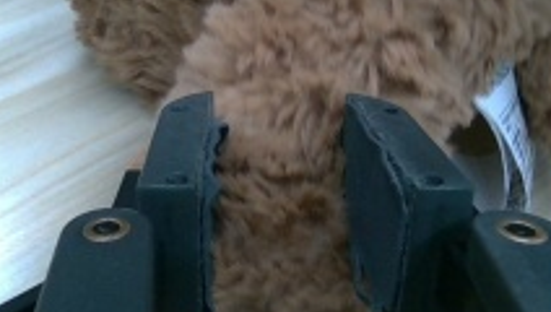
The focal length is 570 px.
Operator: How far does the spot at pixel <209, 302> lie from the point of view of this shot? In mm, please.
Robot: 81mm
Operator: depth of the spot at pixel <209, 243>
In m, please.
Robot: 0.079m
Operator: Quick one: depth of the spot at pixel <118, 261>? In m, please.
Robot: 0.064m
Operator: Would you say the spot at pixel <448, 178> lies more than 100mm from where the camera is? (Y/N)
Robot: N
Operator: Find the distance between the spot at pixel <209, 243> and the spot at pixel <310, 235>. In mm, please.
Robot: 23mm
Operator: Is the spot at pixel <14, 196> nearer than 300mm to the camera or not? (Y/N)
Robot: Y
